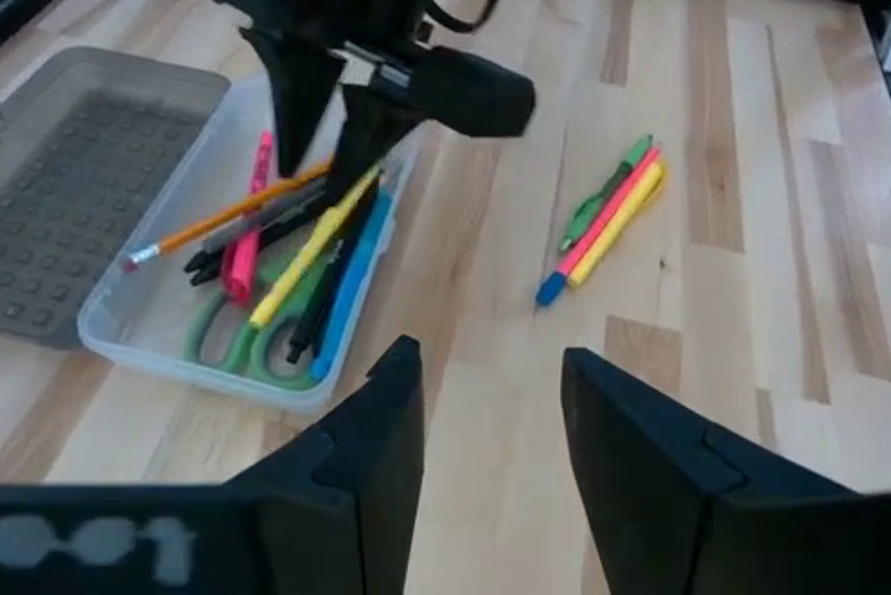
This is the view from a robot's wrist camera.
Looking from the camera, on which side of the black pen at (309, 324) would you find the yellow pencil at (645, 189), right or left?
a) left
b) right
b

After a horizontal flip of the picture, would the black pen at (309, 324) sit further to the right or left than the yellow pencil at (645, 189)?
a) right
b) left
a

